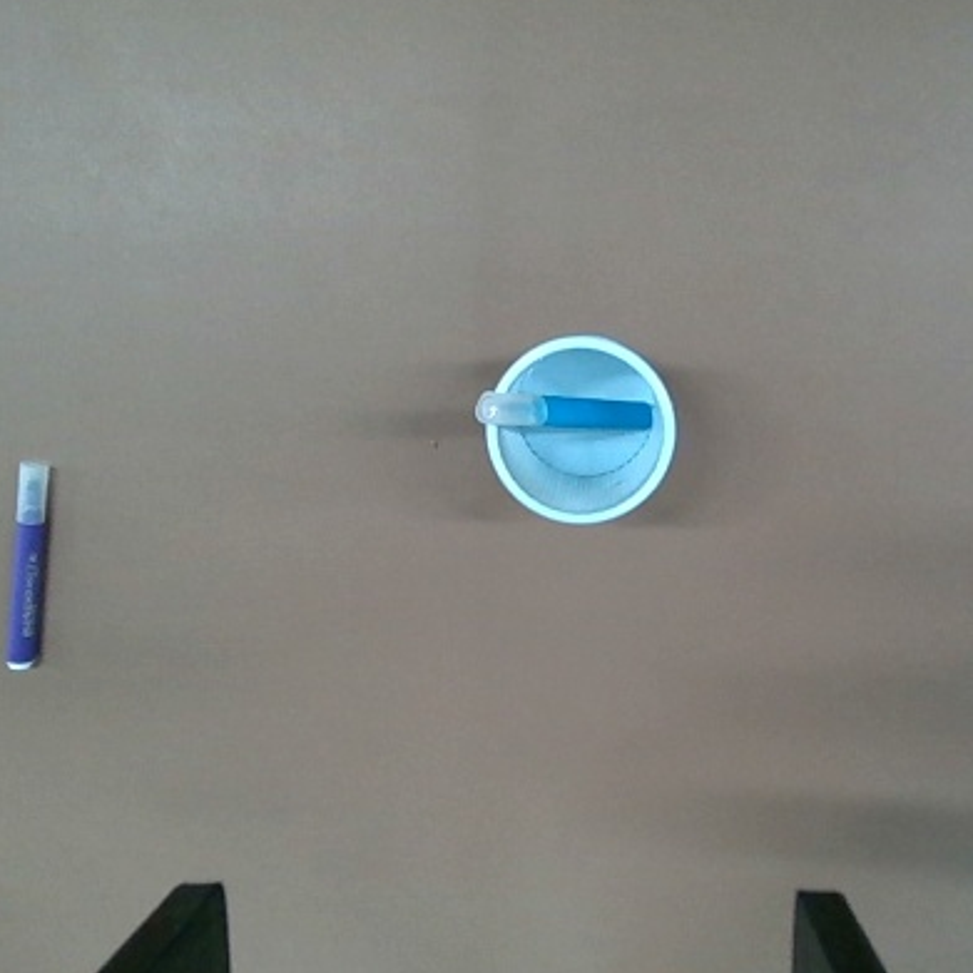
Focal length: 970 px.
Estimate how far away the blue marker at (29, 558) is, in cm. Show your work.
Actual span ≈ 13.0 cm
Edges: (23, 668), (36, 462)
Span in pixels = sqrt((36 - 23)^2 + (668 - 462)^2) = 206 px
Depth = focal length * actual span / span in pixels = 970 * 13.0 / 206 = 61.2 cm
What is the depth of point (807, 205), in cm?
52.4
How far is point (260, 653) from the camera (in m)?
0.60
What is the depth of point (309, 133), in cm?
52.1
